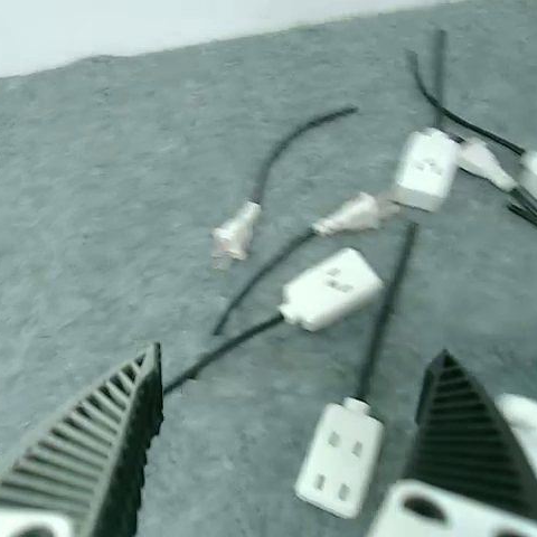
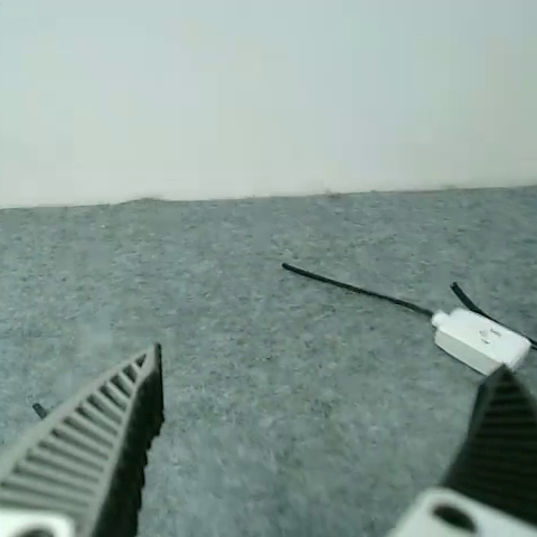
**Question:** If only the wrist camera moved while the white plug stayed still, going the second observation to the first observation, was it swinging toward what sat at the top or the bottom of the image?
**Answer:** the bottom

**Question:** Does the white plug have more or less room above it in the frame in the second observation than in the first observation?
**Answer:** more

